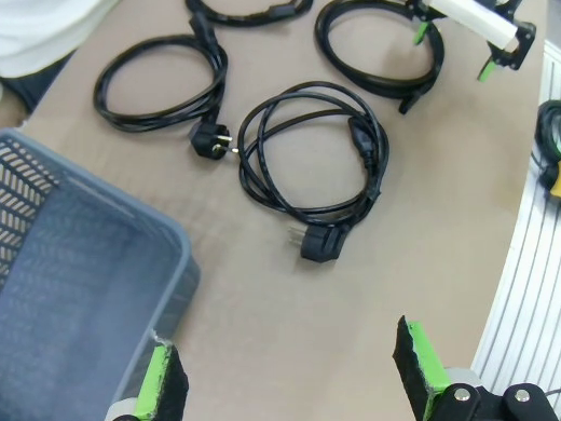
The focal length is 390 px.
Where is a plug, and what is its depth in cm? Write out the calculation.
Location: (210, 137)
Opposite edges: (193, 147), (228, 133)
Apparent size = sqrt((228 - 193)^2 + (147 - 133)^2) = 38 px
Real size: about 3.8 cm
Distance = focal length * real size / apparent size = 390 * 3.8 / 38 = 39.0 cm
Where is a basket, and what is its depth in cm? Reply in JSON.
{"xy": [71, 274], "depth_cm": 36.5}
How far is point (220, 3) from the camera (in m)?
0.443
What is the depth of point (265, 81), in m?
0.425
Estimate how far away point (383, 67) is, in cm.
44.4
